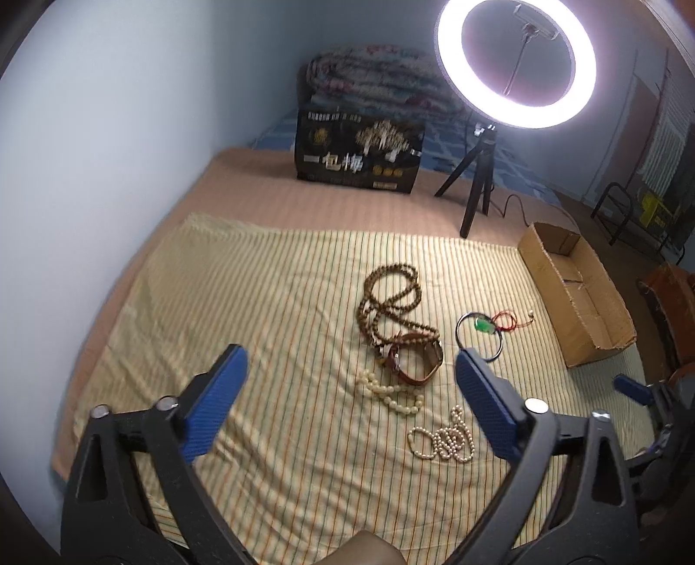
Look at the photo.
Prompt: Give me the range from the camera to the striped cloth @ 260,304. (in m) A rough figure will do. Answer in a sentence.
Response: From the viewpoint of this photo, the striped cloth @ 260,304 is 0.31 meters away.

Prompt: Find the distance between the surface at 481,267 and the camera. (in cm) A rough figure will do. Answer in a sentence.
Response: From the lens, the surface at 481,267 is about 39 centimeters away.

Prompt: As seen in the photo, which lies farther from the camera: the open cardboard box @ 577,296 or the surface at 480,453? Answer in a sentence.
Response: Of the open cardboard box @ 577,296 and the surface at 480,453, the one farther from the camera is the open cardboard box @ 577,296.

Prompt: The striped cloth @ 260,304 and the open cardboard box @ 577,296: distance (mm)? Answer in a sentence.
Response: The actual distance between the striped cloth @ 260,304 and the open cardboard box @ 577,296 is close to 538 millimeters.

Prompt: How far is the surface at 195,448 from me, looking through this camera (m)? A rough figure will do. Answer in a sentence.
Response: The surface at 195,448 lies at roughly 0.06 meters from the camera.

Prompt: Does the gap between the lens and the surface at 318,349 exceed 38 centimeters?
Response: no

